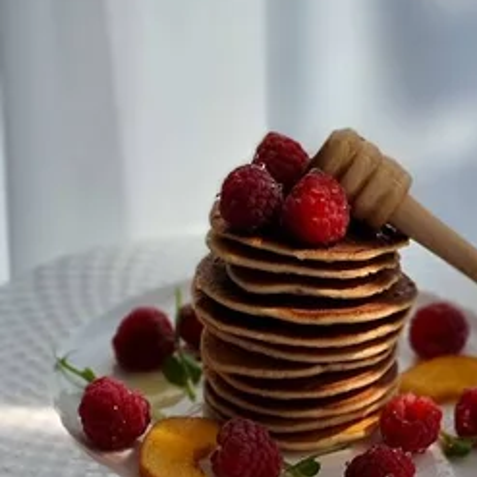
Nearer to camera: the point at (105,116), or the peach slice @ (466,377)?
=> the peach slice @ (466,377)
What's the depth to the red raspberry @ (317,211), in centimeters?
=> 81.4 cm
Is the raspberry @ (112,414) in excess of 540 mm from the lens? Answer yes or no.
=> yes
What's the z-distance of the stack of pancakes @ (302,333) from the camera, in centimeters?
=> 82.4 cm
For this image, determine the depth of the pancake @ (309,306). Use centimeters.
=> 82.3 cm
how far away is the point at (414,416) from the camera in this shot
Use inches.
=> 32.5 in
